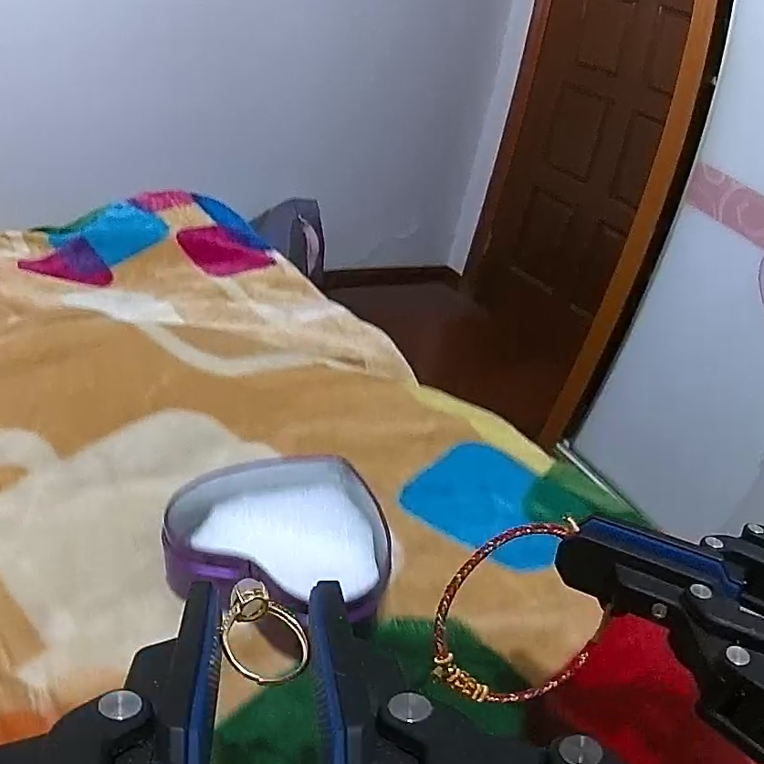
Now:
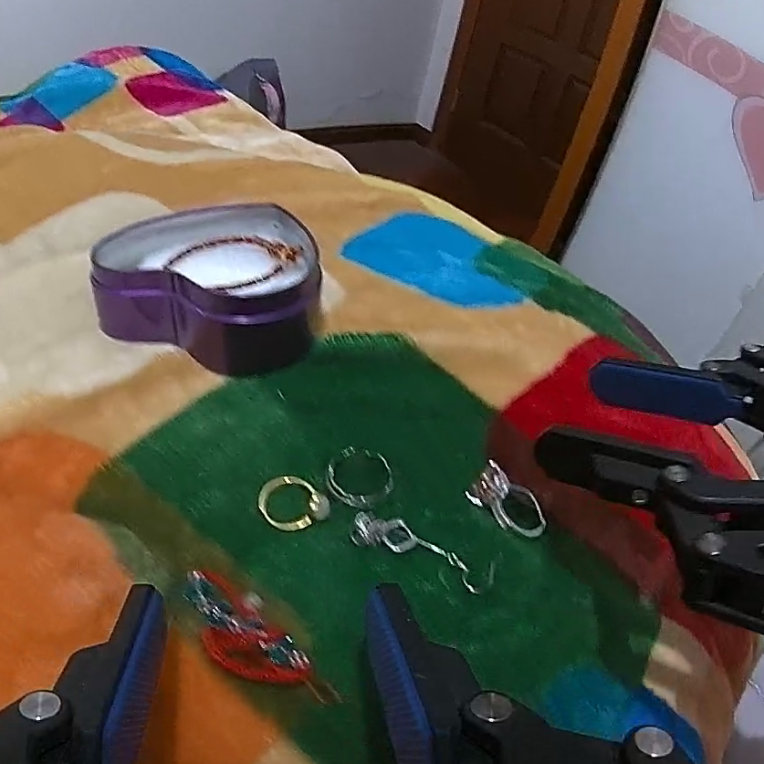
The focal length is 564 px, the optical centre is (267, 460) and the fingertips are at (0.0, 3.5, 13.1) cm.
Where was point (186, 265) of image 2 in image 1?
[257, 534]
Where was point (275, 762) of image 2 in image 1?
out of view
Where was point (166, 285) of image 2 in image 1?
[242, 570]
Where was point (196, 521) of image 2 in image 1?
out of view
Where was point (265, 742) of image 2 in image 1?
out of view
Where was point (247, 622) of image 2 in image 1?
out of view
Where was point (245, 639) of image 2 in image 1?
out of view
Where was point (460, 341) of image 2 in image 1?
[512, 620]
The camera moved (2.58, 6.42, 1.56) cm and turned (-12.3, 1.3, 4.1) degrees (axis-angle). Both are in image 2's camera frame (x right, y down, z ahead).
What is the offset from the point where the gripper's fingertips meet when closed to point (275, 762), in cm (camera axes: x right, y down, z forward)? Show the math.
Same point in image 1: out of view, so can't triangulate
Estimated depth ≈ 11.8 cm
Right of the camera ≈ 0.2 cm
Down from the camera ≈ 7.1 cm
From the fingertips = (right, down, depth) − fingertips = (0.2, 7.1, 11.8) − (0.0, 3.5, 13.1) = (0.2, 3.6, -1.3) cm
Between the fingers? no
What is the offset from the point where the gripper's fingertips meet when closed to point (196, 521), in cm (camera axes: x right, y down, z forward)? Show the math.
Same point in image 1: out of view, so can't triangulate
Estimated depth ≈ 17.2 cm
Right of the camera = (x − centre x) × depth ÷ focal length = (196 − 267) × 17.2 ÷ 564 = -2.2 cm
Down from the camera = (y − centre y) × depth ÷ focal length = (521 − 460) × 17.2 ÷ 564 = 1.9 cm
From the fingertips = (right, down, depth) − fingertips = (-2.2, 1.9, 17.2) − (0.0, 3.5, 13.1) = (-2.2, -1.6, 4.1) cm
Between the fingers? no
